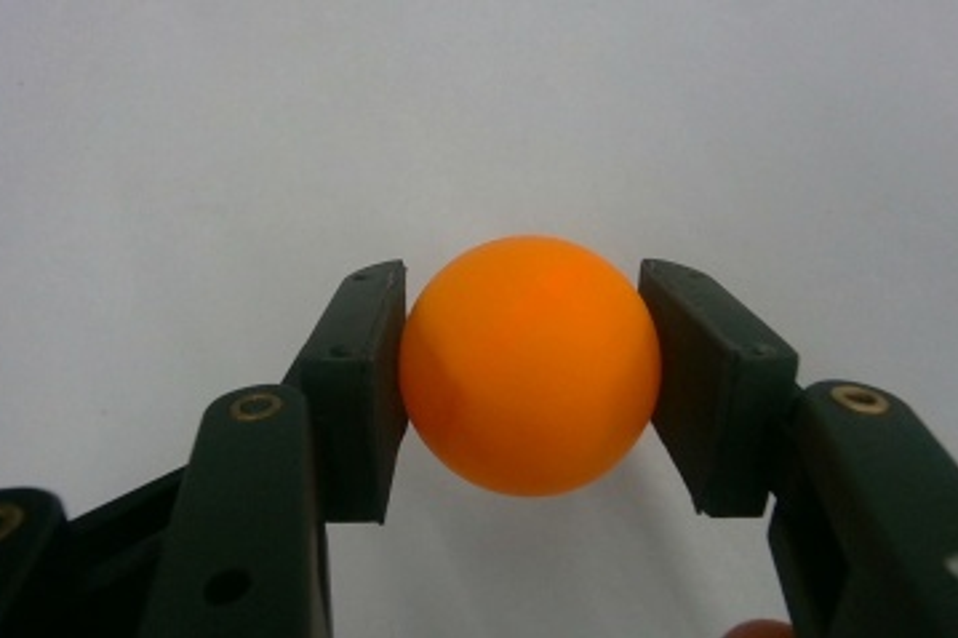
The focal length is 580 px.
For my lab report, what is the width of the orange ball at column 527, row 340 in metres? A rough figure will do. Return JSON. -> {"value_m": 0.04}
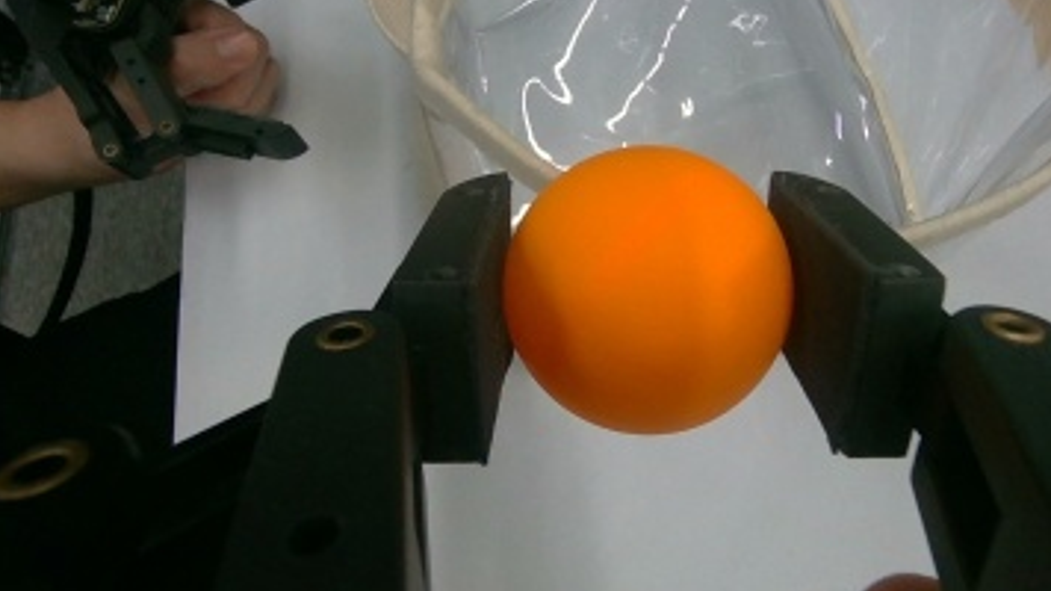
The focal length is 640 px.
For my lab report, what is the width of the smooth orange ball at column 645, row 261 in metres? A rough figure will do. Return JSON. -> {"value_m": 0.04}
